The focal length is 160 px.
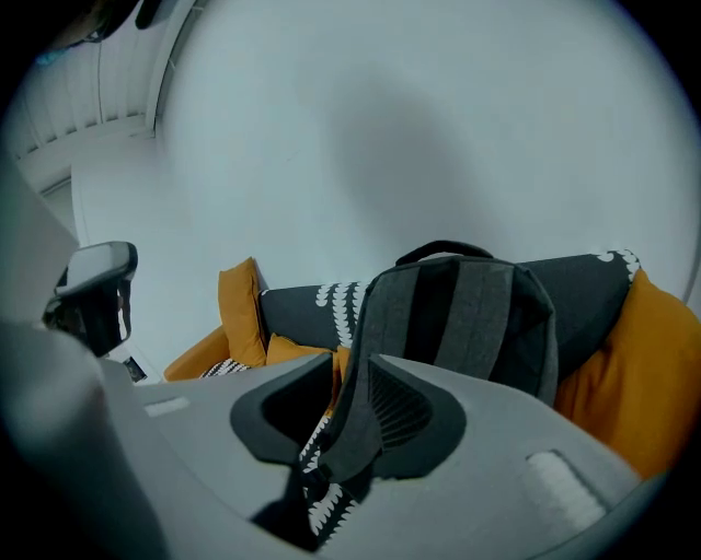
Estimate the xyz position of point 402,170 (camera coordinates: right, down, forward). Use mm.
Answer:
(92, -192, 257)

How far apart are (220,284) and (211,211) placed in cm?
39.3

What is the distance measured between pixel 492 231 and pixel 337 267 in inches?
13.92

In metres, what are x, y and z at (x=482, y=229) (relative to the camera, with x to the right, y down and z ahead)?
(0.227, -0.084, 0.236)

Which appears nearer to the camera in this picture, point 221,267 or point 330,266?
point 330,266

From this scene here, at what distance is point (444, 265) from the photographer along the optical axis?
0.20 meters

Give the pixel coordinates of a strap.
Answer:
(440, 249)

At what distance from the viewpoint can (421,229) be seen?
0.29 metres

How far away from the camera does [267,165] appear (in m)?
0.39

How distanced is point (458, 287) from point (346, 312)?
0.27 m

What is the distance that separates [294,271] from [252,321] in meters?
0.32

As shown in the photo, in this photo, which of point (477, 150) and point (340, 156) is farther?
point (340, 156)

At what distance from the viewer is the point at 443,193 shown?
9.59 inches

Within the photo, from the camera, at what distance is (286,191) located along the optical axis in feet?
1.33

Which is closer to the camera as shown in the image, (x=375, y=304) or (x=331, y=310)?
(x=375, y=304)

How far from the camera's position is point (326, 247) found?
0.43 metres

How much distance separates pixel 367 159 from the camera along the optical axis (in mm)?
275

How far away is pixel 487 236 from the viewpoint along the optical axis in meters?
0.24
